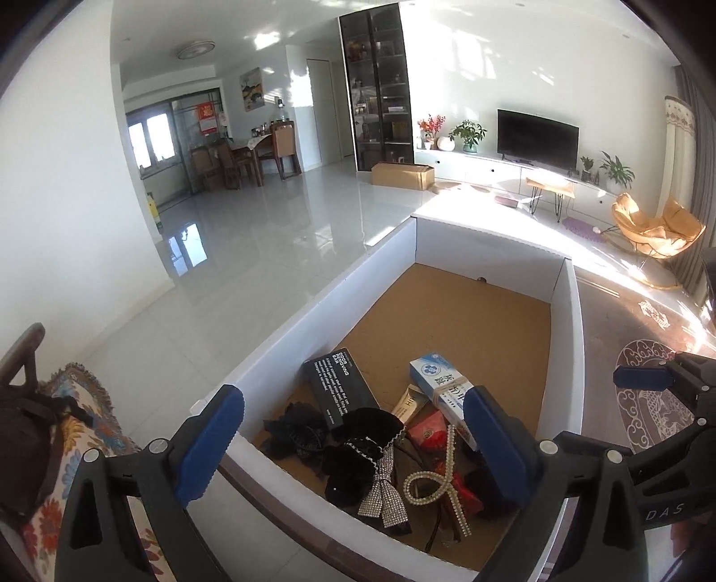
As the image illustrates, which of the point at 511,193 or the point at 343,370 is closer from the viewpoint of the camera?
the point at 343,370

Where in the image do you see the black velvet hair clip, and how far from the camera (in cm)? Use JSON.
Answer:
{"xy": [358, 442], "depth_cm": 21.8}

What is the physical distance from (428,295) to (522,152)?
272.7 cm

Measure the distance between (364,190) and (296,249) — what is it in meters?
1.346

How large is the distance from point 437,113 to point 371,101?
789 mm

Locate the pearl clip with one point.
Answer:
(441, 481)

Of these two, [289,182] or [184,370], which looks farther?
[289,182]

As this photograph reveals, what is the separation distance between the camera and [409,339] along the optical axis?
393 mm

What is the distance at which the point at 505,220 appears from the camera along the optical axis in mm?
1904

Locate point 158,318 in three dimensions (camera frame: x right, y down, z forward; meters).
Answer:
(-1.230, 0.046, 1.449)

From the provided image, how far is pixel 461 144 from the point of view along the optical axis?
237.5 centimetres

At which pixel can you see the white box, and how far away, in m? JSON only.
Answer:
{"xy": [286, 340], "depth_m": 0.321}

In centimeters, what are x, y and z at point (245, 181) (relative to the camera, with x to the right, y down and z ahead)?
(-164.6, -203.6, 376.2)

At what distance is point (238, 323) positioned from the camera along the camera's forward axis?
4.387 ft

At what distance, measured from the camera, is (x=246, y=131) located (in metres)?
3.793

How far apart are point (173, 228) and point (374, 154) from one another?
2.643 m

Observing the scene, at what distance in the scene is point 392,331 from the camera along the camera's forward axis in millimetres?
408

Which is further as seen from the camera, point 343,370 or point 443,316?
point 443,316

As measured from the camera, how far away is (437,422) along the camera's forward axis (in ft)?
0.888

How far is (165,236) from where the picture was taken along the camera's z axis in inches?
103.79

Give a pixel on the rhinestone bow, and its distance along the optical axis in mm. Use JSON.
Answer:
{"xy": [383, 495], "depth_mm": 188}
